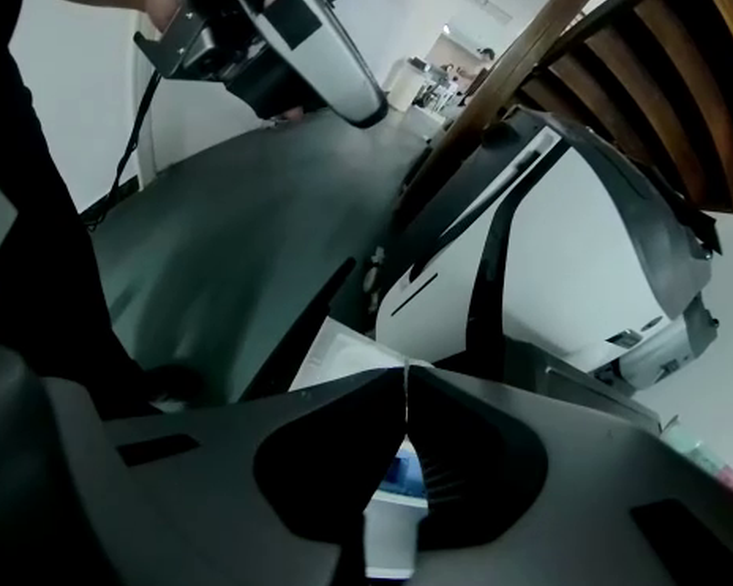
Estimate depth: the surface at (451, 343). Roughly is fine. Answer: Its depth is about 52 cm.
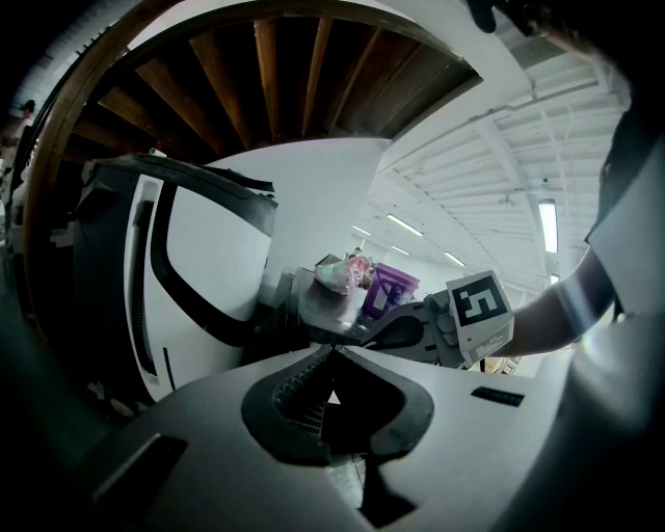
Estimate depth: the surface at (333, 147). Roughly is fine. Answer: Its depth is about 144 cm.
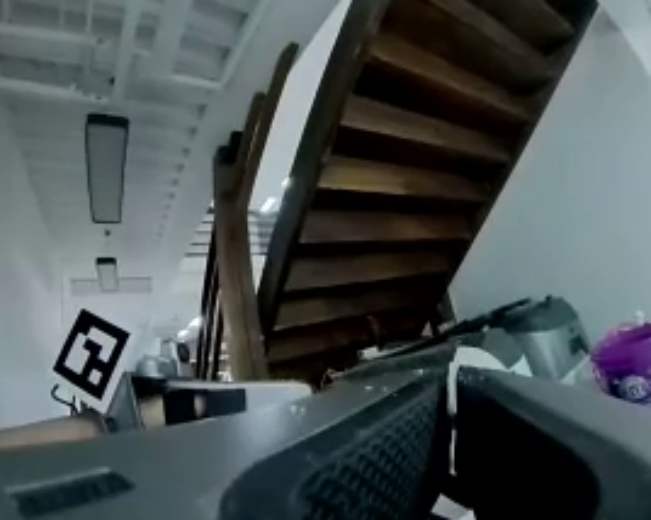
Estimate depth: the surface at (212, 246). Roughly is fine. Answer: Its depth is about 238 cm.
